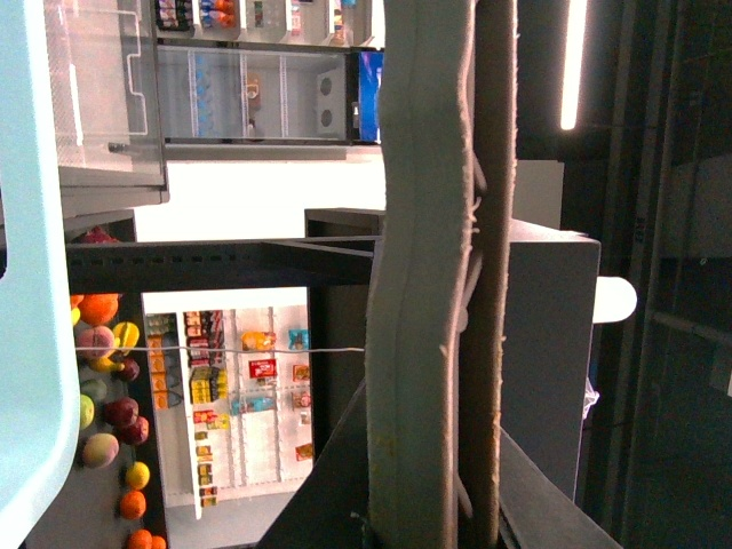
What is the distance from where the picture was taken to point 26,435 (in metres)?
0.193

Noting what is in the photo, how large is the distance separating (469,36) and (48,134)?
0.206m

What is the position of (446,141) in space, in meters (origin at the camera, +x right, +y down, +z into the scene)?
(0.012, -0.019, 0.064)

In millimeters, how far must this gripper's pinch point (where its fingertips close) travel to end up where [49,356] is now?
179

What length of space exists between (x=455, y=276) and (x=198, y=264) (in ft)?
1.983

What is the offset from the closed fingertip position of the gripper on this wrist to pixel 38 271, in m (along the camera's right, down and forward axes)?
(-0.150, -0.024, 0.093)

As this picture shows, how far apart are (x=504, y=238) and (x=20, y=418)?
22.2cm

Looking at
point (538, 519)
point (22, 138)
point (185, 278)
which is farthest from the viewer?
point (185, 278)

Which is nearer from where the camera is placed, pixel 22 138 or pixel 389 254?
pixel 389 254

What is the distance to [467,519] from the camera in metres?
0.066

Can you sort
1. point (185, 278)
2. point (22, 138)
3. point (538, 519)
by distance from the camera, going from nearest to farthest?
point (538, 519) → point (22, 138) → point (185, 278)

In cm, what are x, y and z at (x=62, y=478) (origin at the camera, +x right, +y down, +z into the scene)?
(-13.6, 9.0, 20.3)

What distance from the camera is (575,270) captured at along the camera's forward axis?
0.259 m

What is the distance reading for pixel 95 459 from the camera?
3.596 ft

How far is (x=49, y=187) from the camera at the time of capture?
0.197m

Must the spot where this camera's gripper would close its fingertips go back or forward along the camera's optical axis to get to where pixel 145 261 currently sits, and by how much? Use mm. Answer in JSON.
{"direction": "forward", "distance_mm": 503}

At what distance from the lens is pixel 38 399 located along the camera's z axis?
0.199 metres

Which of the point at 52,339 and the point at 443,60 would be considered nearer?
the point at 443,60

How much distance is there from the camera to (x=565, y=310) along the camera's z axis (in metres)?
0.263

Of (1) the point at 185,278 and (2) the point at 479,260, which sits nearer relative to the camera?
(2) the point at 479,260

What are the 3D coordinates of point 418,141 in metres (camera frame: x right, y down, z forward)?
(0.008, -0.020, 0.066)

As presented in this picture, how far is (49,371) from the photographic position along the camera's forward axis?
201mm

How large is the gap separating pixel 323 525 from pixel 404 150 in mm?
53

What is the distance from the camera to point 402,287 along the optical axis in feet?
0.218

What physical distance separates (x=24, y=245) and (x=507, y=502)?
21.4 cm
